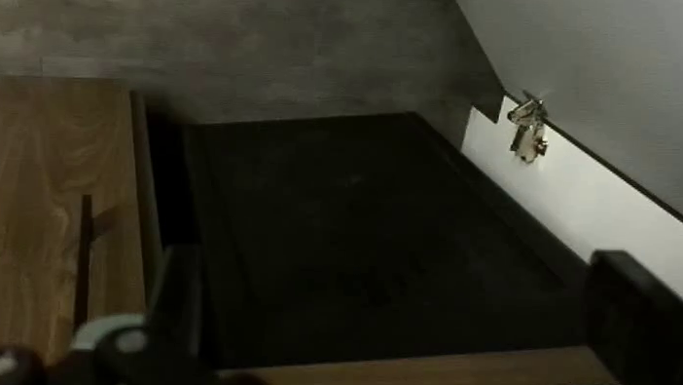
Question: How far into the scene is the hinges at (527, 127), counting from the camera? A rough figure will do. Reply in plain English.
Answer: The hinges at (527, 127) is at a depth of 44 inches.

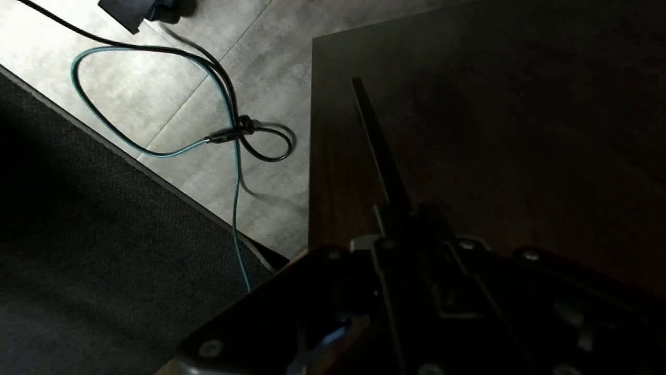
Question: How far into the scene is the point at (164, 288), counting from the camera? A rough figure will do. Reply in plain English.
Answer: The point at (164, 288) is at a depth of 46 inches.

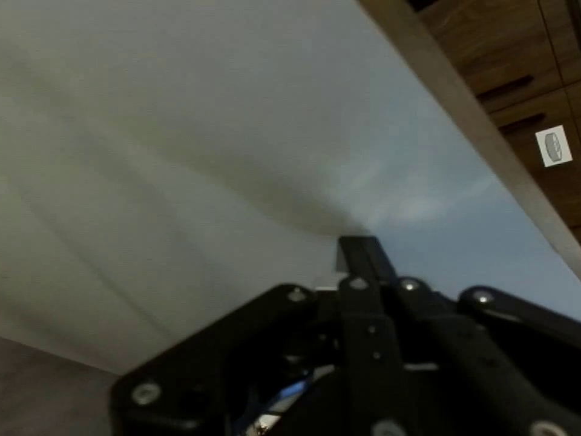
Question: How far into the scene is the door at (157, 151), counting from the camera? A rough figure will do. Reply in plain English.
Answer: The door at (157, 151) is at a depth of 6 inches.

